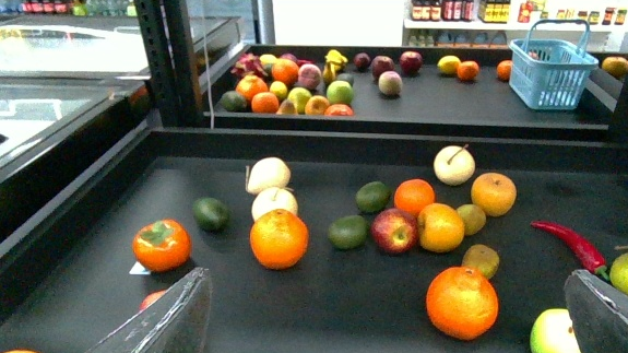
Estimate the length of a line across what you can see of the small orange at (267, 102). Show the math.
Actual span ≈ 7.9 cm
Edge pixels: (251, 102), (279, 102)
Span in pixels = 279 - 251 = 28 px
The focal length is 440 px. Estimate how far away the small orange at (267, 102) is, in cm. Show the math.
Distance = focal length * actual span / span in pixels = 440 * 7.9 / 28 = 124.1 cm
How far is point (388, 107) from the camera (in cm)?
135.6
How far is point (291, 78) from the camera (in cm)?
146.6
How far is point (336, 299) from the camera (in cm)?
67.8
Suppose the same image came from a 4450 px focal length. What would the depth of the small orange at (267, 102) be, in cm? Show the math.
Distance = focal length * actual span / span in pixels = 4450 * 7.9 / 28 = 1255.5 cm
